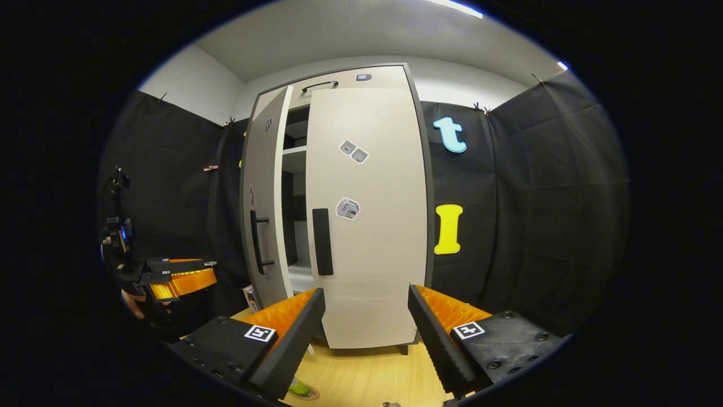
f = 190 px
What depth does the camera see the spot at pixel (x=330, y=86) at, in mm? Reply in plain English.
Looking through the camera, the spot at pixel (x=330, y=86) is about 440 millimeters away.

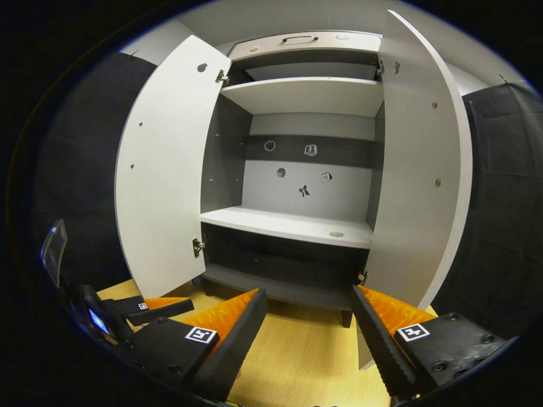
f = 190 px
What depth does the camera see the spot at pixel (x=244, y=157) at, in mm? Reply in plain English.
Looking through the camera, the spot at pixel (x=244, y=157) is about 714 millimeters away.

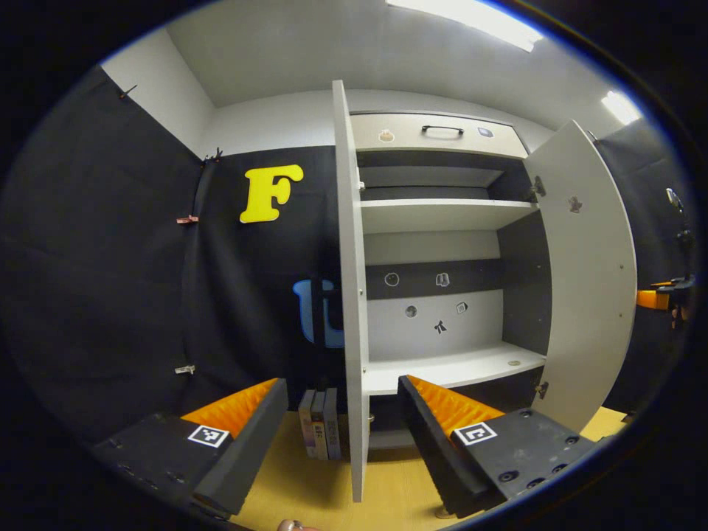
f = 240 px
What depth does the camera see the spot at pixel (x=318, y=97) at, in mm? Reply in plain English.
Looking through the camera, the spot at pixel (x=318, y=97) is about 1284 millimeters away.

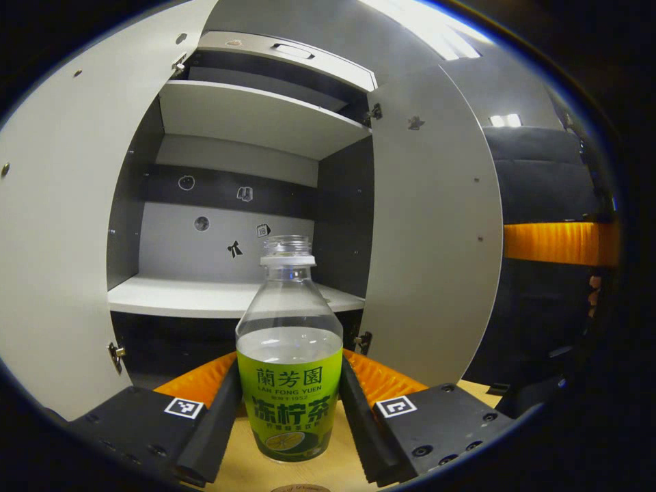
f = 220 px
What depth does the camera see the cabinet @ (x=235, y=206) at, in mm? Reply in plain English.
Looking through the camera, the cabinet @ (x=235, y=206) is about 535 millimeters away.

